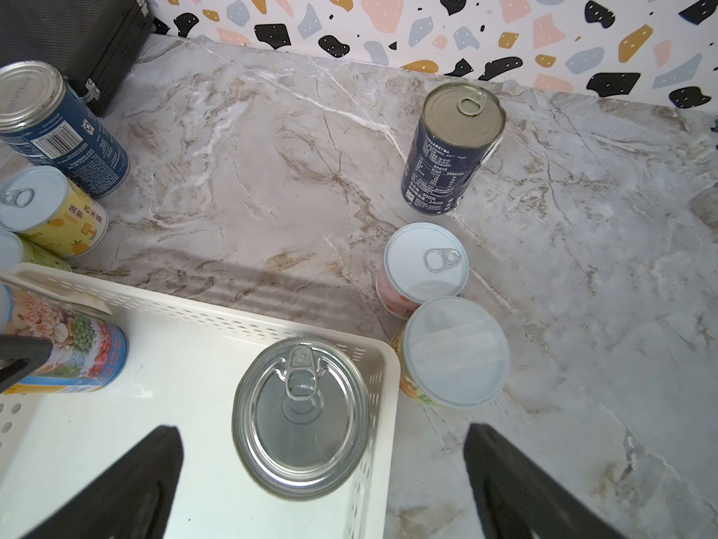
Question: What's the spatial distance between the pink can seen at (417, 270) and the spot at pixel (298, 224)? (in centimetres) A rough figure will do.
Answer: 15 centimetres

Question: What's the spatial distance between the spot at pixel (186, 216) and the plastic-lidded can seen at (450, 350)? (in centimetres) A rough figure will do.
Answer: 32 centimetres

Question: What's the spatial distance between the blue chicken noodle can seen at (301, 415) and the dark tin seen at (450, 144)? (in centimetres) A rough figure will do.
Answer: 24 centimetres

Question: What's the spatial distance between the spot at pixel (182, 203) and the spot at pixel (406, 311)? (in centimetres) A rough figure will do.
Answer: 29 centimetres

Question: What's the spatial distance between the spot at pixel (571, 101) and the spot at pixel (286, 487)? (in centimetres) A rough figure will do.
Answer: 55 centimetres

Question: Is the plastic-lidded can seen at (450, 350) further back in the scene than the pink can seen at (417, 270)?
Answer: no

